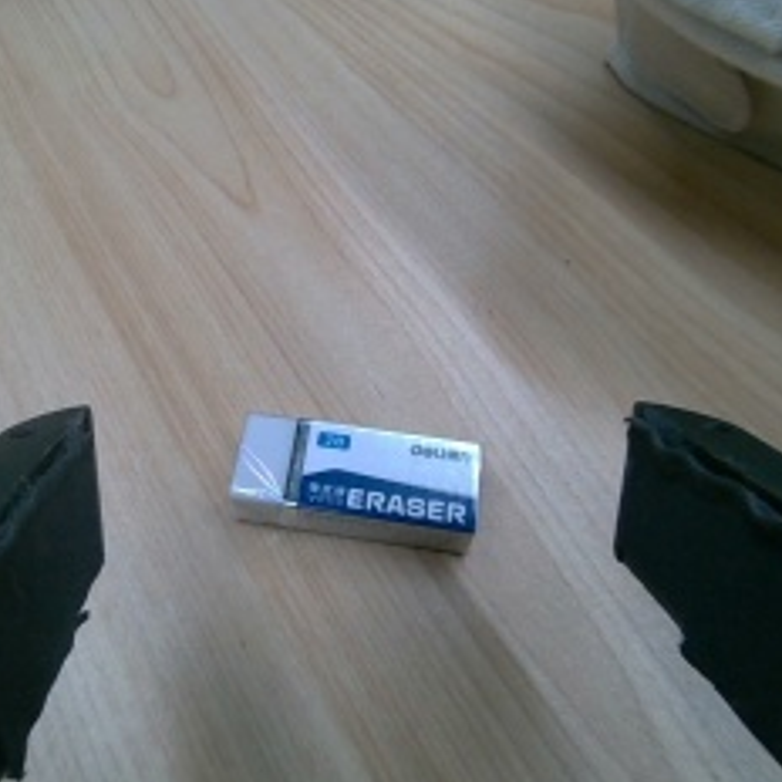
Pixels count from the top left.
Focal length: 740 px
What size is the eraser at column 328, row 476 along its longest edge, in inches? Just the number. 1.6
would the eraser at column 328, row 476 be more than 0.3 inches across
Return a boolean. True
